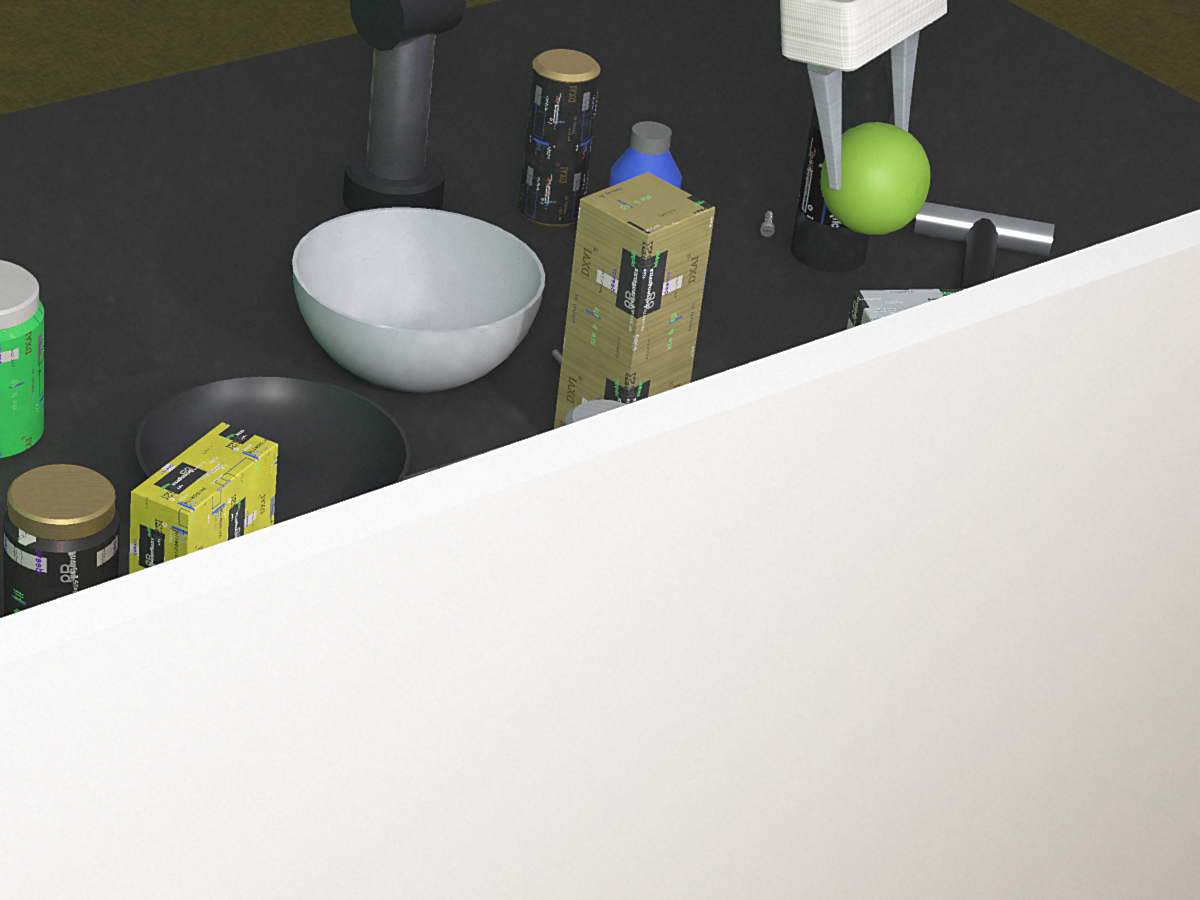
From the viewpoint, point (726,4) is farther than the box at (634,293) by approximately 0.78 m.
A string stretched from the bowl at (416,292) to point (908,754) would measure 1.00 m.
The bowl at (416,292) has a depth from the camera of 2.12 m.
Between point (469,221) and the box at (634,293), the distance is 0.25 m.
